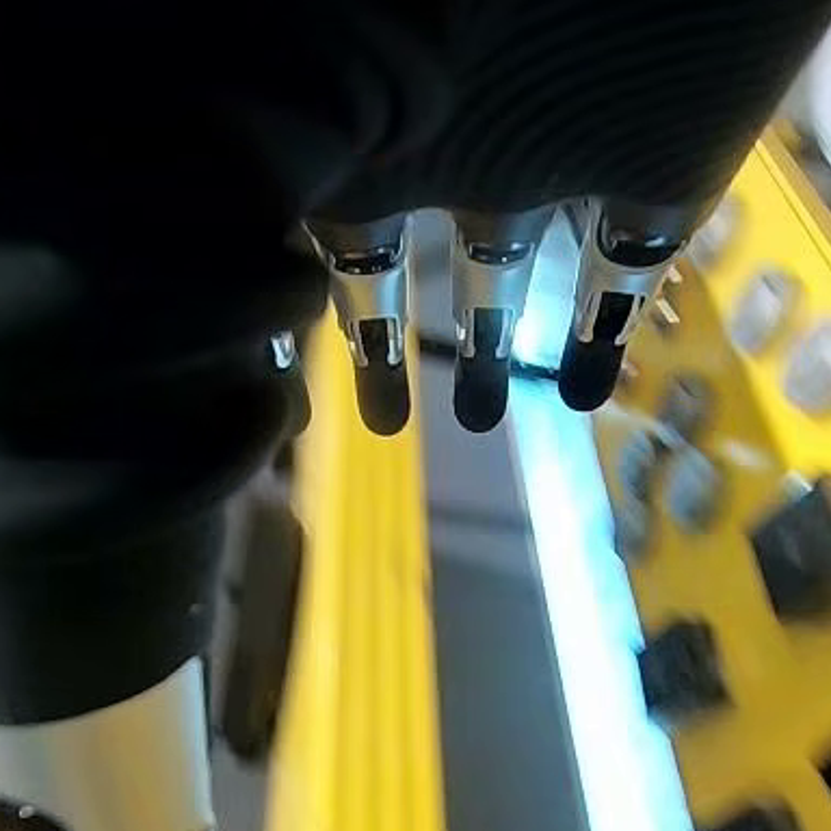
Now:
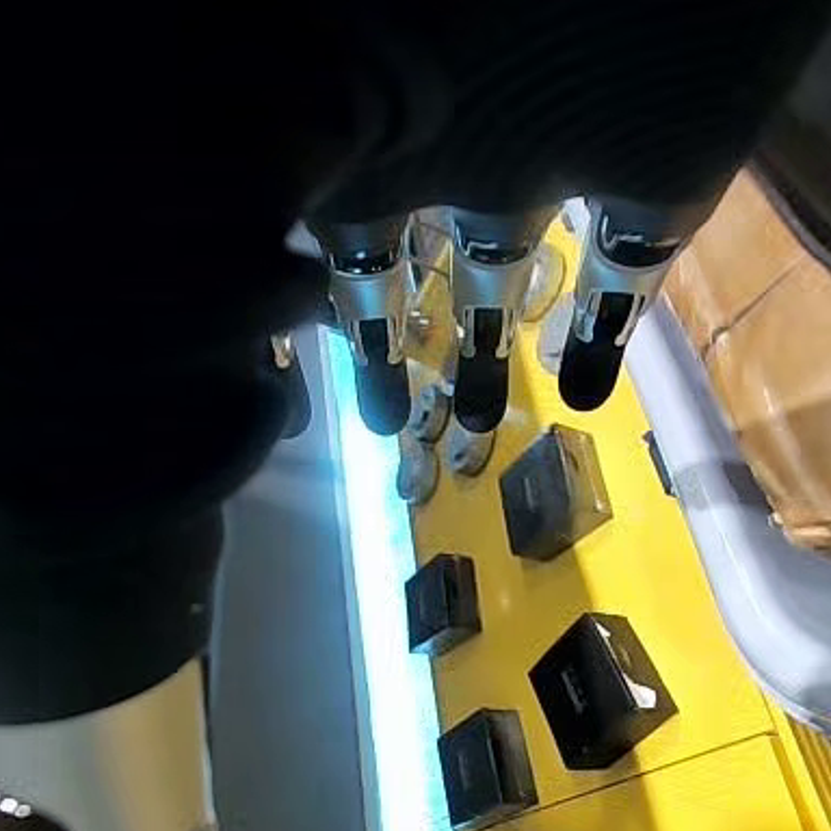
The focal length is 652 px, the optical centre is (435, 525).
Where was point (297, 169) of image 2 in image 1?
on the gripper
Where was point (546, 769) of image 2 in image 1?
out of view
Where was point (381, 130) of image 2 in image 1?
on the gripper
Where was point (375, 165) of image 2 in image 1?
on the gripper
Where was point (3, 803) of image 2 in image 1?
on the gripper
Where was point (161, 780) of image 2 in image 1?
on the gripper
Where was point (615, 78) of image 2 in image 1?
on the gripper
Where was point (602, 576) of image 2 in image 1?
out of view
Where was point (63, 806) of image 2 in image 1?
on the gripper
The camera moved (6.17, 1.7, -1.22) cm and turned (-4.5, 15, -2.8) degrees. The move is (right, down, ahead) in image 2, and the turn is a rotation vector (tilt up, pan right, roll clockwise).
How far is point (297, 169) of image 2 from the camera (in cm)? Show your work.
Match in image 1: it moves with the camera, so can't triangulate
Depth by eye ≈ 5.3 cm
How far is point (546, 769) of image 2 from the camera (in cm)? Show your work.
Match in image 1: out of view, so can't triangulate
Depth by eye ≈ 59.6 cm
